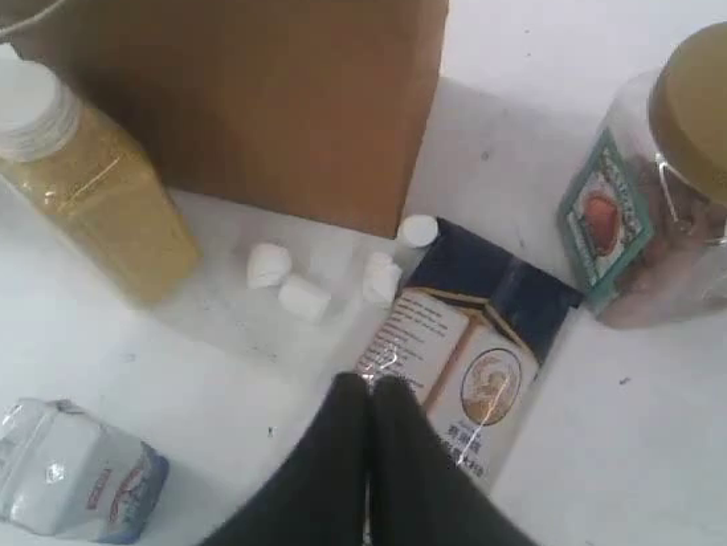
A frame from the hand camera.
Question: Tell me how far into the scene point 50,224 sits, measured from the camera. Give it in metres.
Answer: 0.30

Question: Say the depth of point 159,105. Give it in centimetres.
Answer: 34

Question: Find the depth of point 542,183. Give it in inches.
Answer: 17

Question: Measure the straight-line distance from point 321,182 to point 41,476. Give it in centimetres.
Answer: 20

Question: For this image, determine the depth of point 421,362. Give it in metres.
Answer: 0.36

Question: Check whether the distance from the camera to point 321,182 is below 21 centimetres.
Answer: No.

